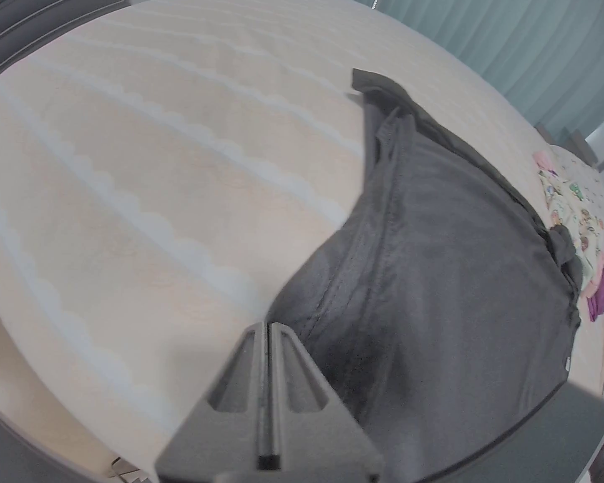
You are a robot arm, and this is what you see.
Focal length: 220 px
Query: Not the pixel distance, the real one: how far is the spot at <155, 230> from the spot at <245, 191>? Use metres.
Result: 0.061 metres or so.
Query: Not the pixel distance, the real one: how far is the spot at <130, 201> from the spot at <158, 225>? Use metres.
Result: 0.027 metres or so.
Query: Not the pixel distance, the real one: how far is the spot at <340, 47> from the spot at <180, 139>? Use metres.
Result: 0.316 metres or so.
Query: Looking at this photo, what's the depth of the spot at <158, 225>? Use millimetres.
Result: 109 millimetres, roughly.
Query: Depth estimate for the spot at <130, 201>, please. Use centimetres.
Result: Estimated at 10.7 centimetres.
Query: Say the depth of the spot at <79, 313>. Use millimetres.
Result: Looks like 78 millimetres.
